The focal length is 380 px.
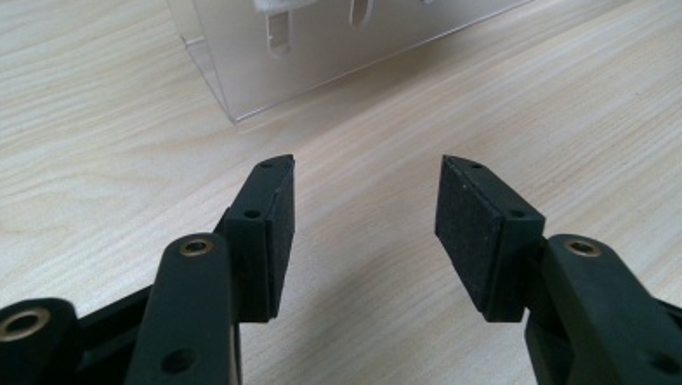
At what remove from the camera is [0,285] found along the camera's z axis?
13.5 cm

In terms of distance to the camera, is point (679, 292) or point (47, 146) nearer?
point (679, 292)

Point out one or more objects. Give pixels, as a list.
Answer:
- clear rack [321,39]

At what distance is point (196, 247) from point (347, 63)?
136mm

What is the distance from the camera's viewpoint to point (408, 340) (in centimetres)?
12.7

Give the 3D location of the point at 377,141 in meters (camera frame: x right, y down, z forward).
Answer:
(0.017, -0.024, 0.173)

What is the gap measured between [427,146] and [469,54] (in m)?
0.071

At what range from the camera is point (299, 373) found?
12.1 centimetres

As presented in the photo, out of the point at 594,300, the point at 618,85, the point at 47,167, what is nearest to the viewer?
the point at 594,300

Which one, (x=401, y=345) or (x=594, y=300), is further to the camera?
(x=401, y=345)

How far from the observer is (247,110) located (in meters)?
0.173

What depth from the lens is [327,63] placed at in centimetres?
17.6

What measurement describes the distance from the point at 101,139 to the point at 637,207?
235 millimetres

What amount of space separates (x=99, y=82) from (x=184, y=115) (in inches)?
2.07

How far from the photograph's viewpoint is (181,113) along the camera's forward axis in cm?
17.9

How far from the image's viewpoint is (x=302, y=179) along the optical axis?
0.161 meters

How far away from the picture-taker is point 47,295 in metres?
0.133

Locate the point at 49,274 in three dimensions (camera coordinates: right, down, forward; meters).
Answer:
(-0.106, 0.030, 0.137)
